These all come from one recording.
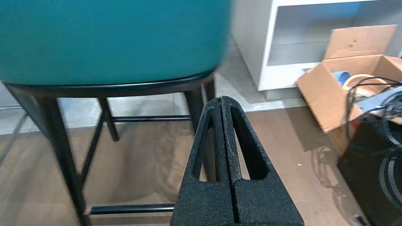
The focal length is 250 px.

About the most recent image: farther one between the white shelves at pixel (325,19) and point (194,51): white shelves at pixel (325,19)
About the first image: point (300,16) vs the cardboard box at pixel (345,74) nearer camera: cardboard box at pixel (345,74)
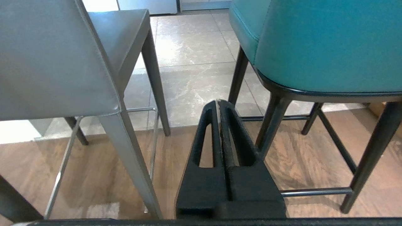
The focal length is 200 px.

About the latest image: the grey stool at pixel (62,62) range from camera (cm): 25.2
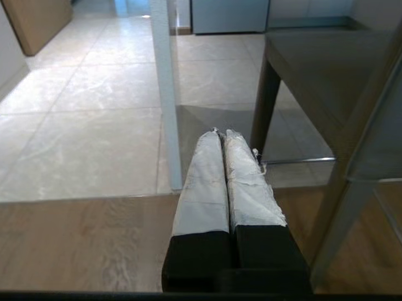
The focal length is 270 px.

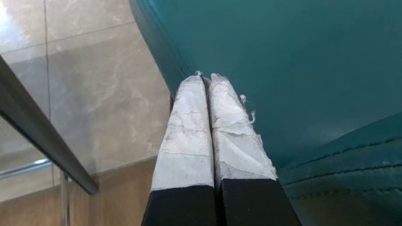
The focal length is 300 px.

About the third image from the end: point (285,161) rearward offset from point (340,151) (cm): 16.8
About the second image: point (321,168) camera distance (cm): 83.9
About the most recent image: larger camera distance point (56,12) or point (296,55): point (56,12)
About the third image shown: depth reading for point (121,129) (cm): 125.9
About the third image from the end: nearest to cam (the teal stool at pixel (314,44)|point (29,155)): teal stool at pixel (314,44)
